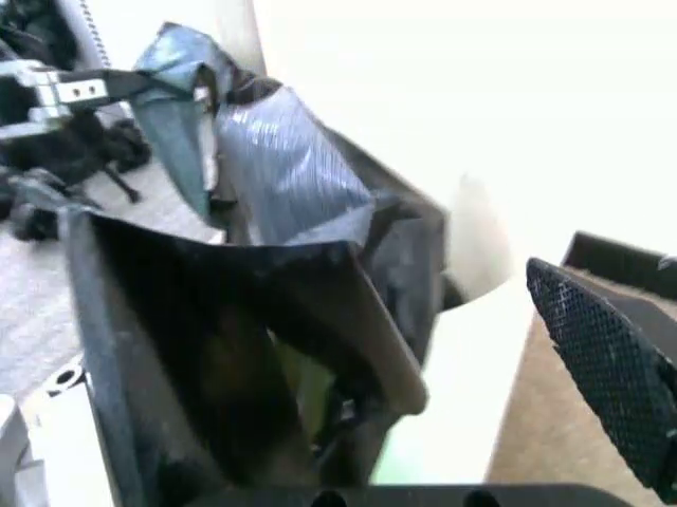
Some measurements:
In the depth comparison of the spot at pixel <447, 94> and the spot at pixel <105, 196>, the closer one is the spot at pixel <447, 94>.
Looking through the camera, the spot at pixel <109, 45> is about 107.3 centimeters away.
In this photo, of the spot at pixel <49, 304> and the spot at pixel <590, 249>, the one closer to the camera is the spot at pixel <590, 249>.
In this image, the depth of the spot at pixel <653, 247> is roughly 48.0 centimeters.
Relative to the camera, the spot at pixel <490, 94> sits at a depth of 53.4 centimeters.
